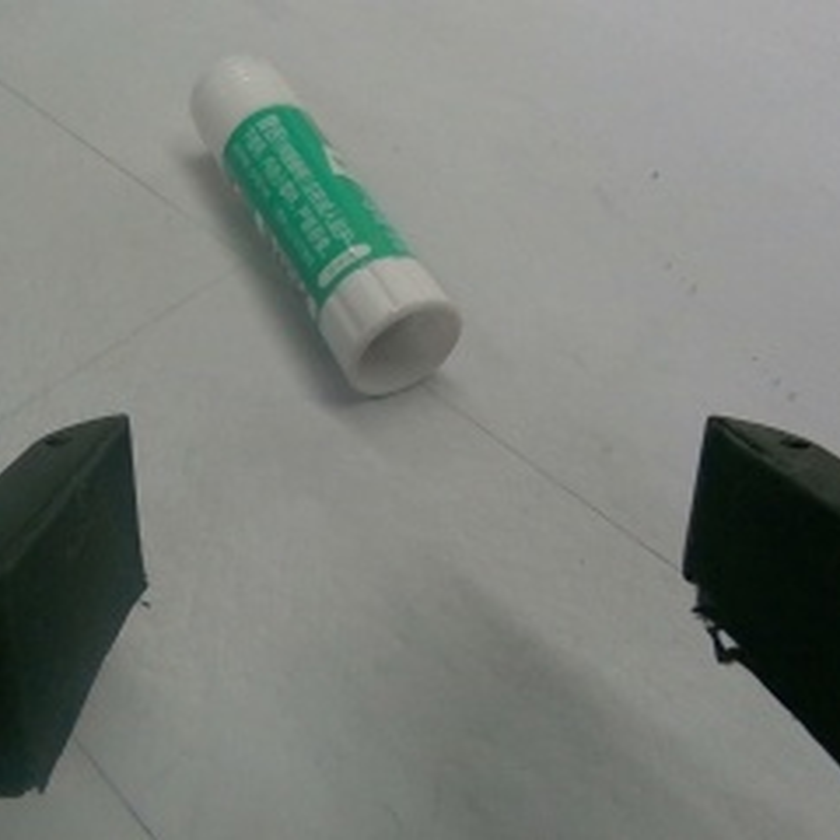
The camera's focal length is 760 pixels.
The width across the green-and-white glue stick works out to 1 inch.
